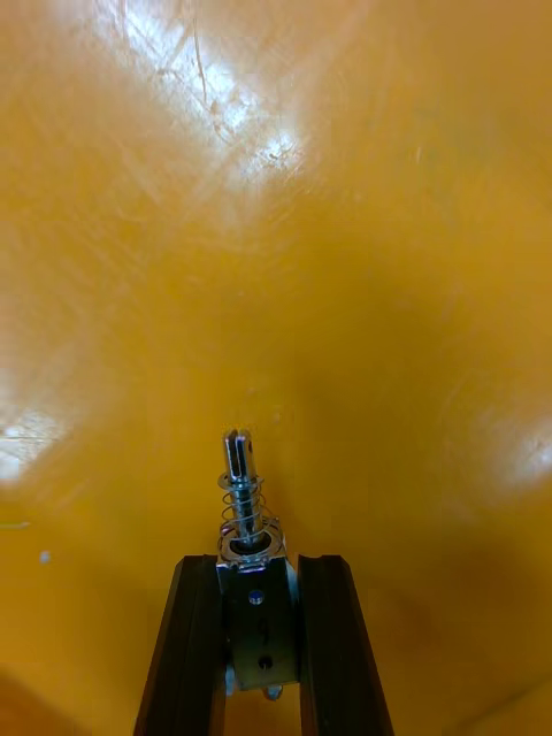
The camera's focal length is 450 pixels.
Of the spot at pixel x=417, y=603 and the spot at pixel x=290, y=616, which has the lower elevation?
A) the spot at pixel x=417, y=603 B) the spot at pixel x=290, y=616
A
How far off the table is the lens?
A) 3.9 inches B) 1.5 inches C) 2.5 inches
A
